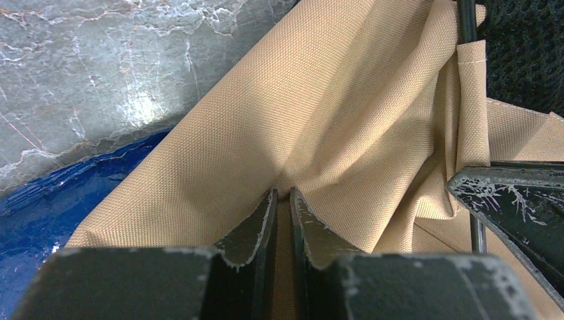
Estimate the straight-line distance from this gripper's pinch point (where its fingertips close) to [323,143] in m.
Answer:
0.035

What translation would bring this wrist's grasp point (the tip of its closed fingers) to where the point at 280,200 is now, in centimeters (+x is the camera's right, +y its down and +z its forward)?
(-0.1, 0.1, -0.8)

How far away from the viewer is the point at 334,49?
0.373 ft

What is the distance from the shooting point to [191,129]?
0.330 ft

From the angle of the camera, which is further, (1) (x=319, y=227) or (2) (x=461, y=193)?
(2) (x=461, y=193)

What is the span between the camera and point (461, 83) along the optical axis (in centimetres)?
11.5

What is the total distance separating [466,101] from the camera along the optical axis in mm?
116

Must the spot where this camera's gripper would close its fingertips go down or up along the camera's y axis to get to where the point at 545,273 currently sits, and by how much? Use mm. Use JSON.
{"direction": "down", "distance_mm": 24}

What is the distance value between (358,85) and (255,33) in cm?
5.1

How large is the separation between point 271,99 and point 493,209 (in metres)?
0.103

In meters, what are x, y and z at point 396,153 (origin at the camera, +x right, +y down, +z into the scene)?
(0.053, -0.004, 0.139)

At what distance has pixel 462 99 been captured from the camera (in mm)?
118

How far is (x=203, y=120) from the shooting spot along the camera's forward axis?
0.333 ft

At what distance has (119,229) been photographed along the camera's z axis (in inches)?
3.84

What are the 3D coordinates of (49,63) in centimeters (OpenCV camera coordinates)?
(-9.3, -3.8, 11.1)

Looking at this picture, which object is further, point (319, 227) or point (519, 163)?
point (519, 163)

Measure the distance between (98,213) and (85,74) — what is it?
0.193ft

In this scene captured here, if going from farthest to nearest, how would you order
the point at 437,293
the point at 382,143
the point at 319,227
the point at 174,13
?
the point at 382,143 > the point at 174,13 > the point at 319,227 > the point at 437,293

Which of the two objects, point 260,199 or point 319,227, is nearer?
point 319,227

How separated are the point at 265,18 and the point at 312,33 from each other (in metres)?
0.028

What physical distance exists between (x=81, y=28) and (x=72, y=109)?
0.107ft

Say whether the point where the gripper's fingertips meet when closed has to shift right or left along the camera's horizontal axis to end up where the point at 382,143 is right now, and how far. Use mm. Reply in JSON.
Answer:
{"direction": "right", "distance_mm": 49}

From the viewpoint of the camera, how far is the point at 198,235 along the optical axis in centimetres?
11.9

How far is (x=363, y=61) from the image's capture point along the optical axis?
0.413ft

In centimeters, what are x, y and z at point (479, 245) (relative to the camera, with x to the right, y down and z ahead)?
(9.1, 4.0, 13.4)

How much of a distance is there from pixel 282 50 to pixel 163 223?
77 millimetres

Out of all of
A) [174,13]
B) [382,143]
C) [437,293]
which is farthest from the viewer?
[382,143]
